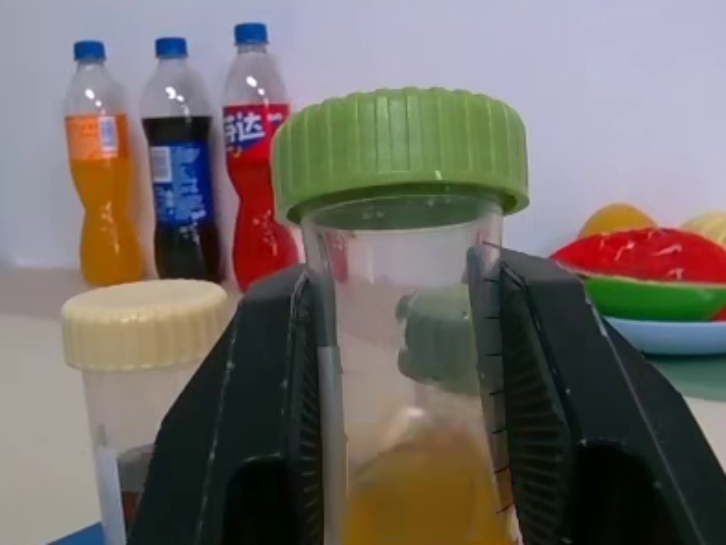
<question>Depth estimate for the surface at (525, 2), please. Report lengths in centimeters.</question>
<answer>About 60.8 cm</answer>
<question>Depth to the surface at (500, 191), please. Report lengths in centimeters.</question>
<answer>About 9.2 cm</answer>
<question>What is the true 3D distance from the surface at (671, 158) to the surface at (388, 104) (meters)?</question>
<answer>About 0.562 m</answer>
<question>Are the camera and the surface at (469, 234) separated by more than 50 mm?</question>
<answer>Yes</answer>
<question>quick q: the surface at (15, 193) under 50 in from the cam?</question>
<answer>Yes</answer>
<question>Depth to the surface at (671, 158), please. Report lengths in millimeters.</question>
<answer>About 591 mm</answer>
